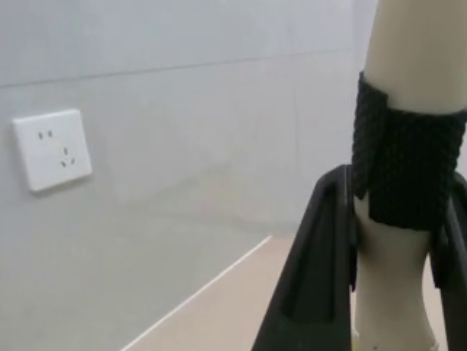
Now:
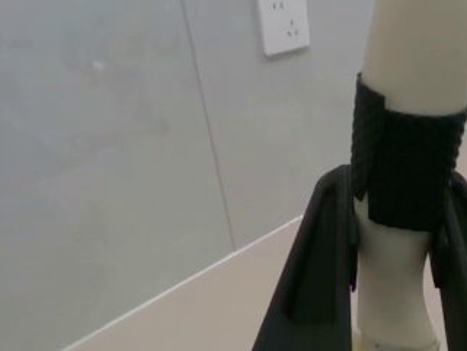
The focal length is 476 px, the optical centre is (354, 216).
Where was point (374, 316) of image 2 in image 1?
moved
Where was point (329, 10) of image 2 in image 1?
[115, 134]
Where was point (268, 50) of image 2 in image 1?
[34, 185]
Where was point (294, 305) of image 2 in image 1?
on the gripper
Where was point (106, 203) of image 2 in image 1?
out of view
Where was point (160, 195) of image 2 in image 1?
out of view
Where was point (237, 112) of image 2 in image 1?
out of view
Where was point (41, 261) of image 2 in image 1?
out of view
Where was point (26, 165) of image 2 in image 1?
out of view
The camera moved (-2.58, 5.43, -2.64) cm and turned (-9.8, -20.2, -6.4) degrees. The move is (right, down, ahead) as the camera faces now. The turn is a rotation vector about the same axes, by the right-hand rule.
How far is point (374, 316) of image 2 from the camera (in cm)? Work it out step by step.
In image 1: it moved, so can't triangulate
Depth ~ 11.8 cm
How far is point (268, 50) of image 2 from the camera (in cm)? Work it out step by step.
In image 1: (34, 185)
Lens distortion: small
Corrected for the turn = (34, 185) rotated by (9.8, 20.2, 6.4) degrees = (241, 89)
Parallax in y = 89 - 50 = 39 px
Pixels from centre = 89 - 216 = -127 px
Depth = (focal length * move down - pixels from centre * move ahead) / parallax = (476 * 5.43 - (-127) * (-2.64)) / 39 = (2584.68 - 335.28) / 39 = 2249.4 / 39 = 57.7 cm
